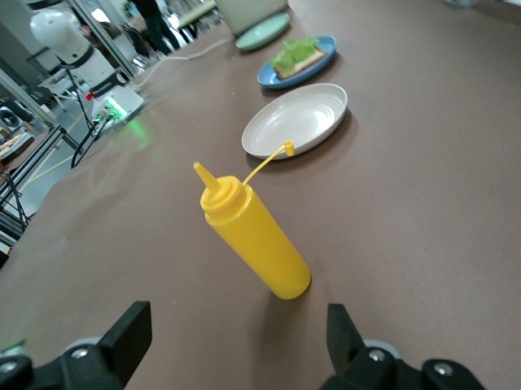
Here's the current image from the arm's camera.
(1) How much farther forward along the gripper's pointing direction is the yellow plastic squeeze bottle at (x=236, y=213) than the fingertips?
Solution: The yellow plastic squeeze bottle at (x=236, y=213) is 96 millimeters ahead.
